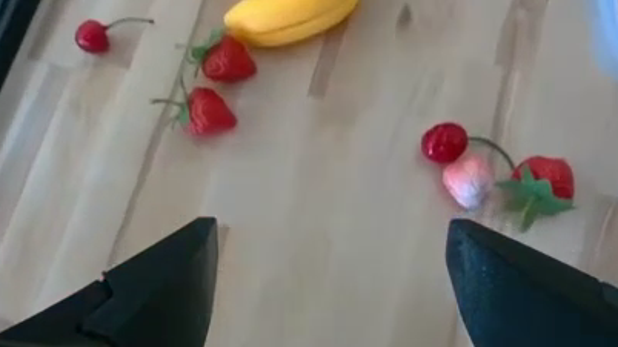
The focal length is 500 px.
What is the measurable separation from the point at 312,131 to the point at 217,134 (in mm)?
64

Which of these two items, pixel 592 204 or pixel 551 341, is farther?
pixel 592 204

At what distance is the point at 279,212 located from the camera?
1.020 feet

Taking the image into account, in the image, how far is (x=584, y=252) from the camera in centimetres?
28.0

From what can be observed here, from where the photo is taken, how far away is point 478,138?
299 mm

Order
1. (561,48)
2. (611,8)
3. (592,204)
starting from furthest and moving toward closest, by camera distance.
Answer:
(561,48), (592,204), (611,8)

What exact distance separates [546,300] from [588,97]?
267 mm

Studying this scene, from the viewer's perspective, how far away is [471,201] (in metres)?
0.279

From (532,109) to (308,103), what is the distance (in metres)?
0.136

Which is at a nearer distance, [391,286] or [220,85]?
[391,286]

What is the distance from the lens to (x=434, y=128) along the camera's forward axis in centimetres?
29.3

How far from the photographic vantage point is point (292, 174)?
31.5 centimetres

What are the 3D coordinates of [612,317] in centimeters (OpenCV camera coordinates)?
(3.9, 1.8, 6.6)

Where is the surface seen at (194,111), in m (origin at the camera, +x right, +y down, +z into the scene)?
(-0.071, -0.039, 0.306)

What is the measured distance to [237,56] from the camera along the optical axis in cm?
31.5

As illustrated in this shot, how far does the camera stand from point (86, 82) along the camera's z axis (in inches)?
13.85

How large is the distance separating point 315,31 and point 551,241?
0.187m

